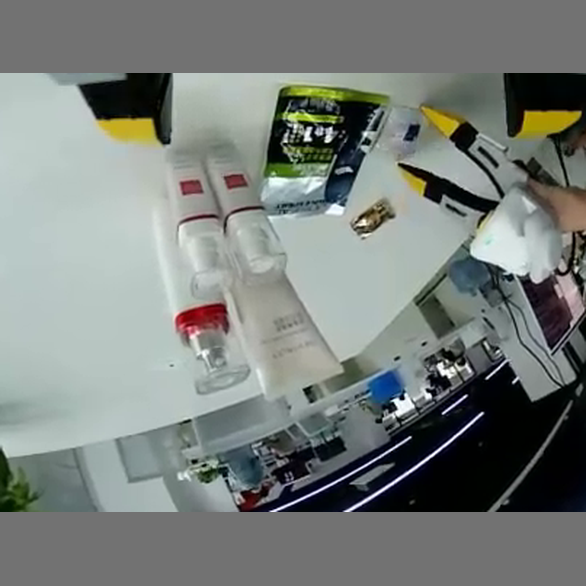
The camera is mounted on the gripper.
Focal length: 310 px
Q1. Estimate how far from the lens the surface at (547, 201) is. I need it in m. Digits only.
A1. 0.198

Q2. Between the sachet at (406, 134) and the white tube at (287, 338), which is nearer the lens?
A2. white tube

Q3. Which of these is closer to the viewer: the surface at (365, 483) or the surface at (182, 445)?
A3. surface at (182, 445)

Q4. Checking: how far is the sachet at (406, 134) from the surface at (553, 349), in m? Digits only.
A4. 0.611

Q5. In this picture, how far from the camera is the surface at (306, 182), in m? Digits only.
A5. 0.296

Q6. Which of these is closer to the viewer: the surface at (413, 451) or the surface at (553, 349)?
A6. surface at (553, 349)

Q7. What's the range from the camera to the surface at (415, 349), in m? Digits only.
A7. 2.783

